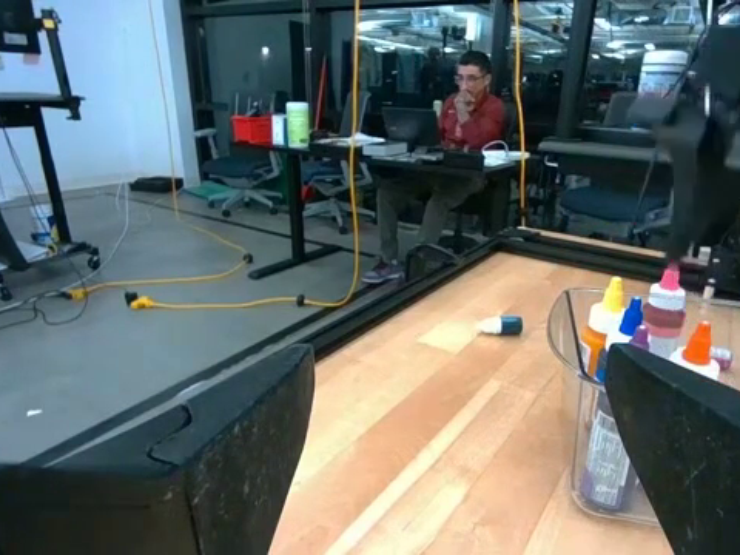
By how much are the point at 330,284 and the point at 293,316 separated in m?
0.465

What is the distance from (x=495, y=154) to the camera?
7.655 feet

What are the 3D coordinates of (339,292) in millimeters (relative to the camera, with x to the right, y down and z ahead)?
(-164, 84, 2883)

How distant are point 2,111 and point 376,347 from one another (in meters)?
2.947

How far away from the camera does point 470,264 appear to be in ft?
2.437

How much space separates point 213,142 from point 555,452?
500.0 centimetres

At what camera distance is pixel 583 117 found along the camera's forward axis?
1.110 m

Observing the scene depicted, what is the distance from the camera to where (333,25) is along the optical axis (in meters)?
3.896

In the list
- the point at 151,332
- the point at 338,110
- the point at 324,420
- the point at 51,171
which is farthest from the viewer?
the point at 338,110

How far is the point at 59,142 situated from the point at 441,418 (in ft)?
15.486

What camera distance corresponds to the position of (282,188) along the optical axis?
464.8 cm

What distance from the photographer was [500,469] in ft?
1.132

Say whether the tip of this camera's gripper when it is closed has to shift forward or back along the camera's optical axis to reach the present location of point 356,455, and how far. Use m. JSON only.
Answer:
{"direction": "forward", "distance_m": 0.255}

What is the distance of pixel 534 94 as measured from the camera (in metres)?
2.572

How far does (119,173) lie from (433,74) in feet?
9.522

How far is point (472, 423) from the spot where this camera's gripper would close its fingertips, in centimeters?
30.9

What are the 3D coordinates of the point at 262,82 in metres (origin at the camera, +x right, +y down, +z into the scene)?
(-0.924, -1.704, 4.471)

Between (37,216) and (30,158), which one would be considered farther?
(30,158)

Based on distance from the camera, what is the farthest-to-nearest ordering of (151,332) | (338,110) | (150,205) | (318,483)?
(150,205), (338,110), (151,332), (318,483)

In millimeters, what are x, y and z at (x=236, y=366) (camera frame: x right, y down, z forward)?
(-543, 366, 2113)

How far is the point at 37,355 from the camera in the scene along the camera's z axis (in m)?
2.207

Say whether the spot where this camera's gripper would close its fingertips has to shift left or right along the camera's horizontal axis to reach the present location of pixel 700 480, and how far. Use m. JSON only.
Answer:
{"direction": "right", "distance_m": 0.030}

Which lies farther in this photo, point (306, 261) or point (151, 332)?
point (306, 261)

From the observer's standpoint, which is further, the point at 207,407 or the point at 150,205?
the point at 150,205

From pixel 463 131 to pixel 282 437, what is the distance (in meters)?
2.537

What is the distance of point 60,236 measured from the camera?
10.434ft

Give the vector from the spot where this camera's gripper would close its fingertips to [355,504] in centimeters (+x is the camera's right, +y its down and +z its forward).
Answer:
(-3.0, 12.6, 21.2)
